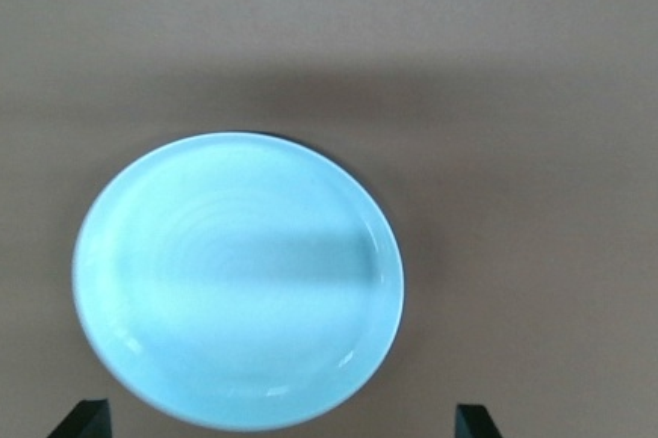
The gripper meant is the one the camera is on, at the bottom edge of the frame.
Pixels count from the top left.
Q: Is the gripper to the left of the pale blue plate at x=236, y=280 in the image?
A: No
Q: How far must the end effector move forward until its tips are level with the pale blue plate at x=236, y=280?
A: 18.3 cm
